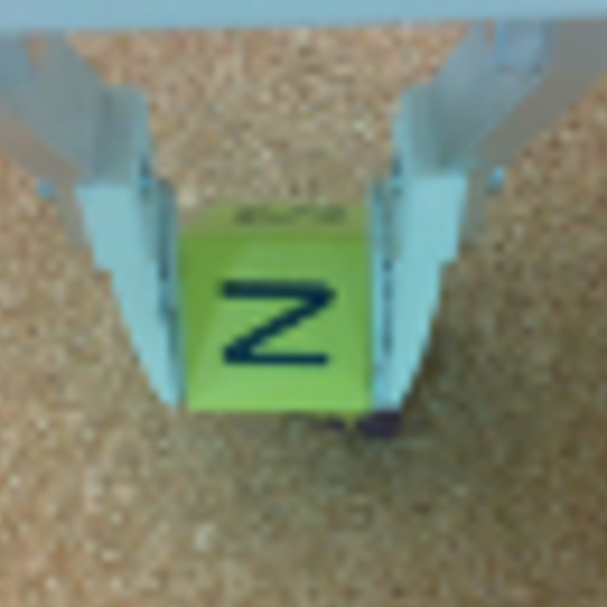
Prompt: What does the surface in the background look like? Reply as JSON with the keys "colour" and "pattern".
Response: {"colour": "brown", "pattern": "speckled"}

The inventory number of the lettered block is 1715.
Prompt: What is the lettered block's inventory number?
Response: The lettered block's inventory number is 1715.

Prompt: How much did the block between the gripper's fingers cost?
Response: Can't tell from the photo.

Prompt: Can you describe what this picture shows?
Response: A pale blue gripper holds a green block with a dark letter on it above a speckled brown surface.

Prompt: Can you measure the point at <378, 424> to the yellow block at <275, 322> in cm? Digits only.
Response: 7.6

